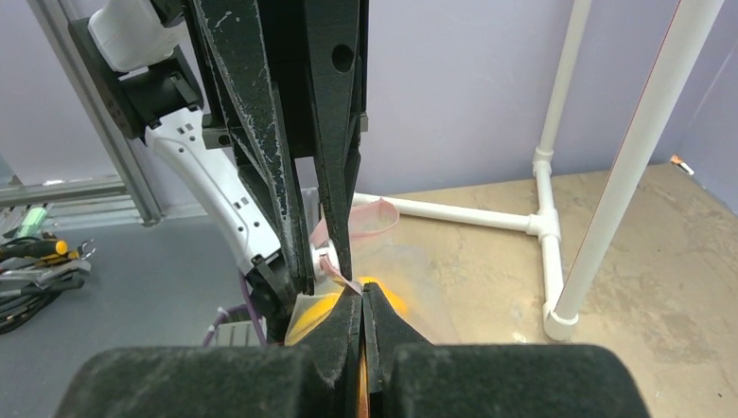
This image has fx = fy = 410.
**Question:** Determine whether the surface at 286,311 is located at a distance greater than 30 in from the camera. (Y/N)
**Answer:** N.

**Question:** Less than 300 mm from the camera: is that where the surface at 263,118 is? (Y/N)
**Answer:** Y.

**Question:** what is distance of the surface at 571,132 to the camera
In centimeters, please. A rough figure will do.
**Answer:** Approx. 77 cm.

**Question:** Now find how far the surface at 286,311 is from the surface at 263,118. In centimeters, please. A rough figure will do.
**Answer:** Approx. 34 cm.

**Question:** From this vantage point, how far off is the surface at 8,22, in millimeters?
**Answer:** Approx. 616 mm.

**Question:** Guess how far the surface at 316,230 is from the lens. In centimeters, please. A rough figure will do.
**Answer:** Approx. 16 cm.

